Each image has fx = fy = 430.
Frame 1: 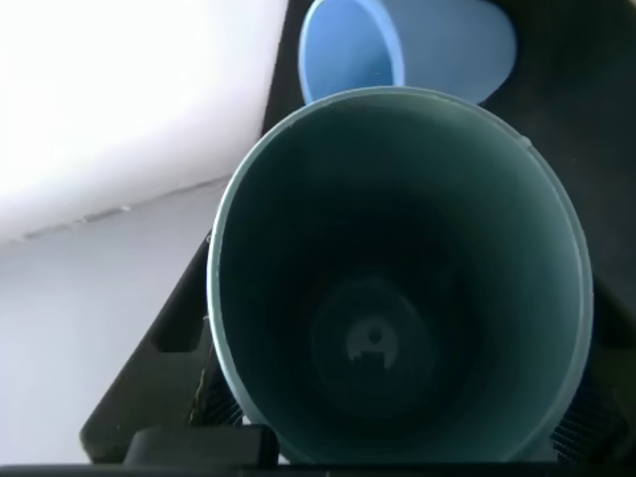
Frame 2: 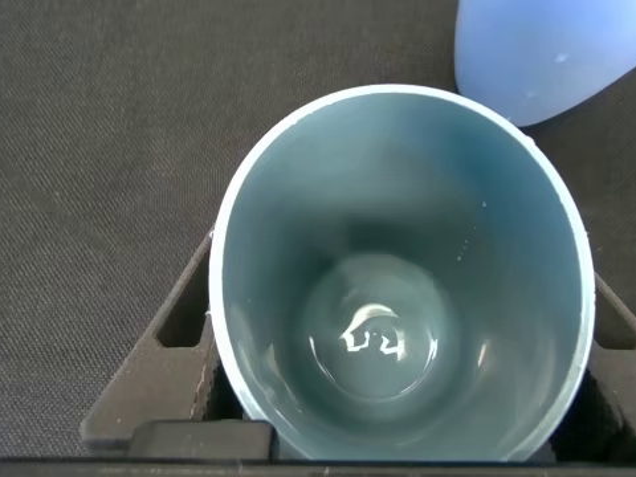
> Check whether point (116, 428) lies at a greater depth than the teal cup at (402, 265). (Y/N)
N
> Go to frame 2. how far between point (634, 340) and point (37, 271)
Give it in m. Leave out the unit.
0.224
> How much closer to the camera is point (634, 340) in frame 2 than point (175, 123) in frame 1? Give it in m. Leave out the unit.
0.408
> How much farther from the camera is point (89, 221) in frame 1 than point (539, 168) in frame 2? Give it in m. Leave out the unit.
0.487
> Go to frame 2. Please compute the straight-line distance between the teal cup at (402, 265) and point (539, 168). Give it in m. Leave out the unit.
0.070
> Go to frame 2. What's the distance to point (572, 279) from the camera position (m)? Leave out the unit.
0.078
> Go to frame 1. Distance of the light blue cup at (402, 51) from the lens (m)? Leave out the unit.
0.172
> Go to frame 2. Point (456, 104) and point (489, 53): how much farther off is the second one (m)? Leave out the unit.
0.066
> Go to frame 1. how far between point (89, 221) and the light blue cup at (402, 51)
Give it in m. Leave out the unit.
0.519
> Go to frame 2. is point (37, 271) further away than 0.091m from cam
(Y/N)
Y
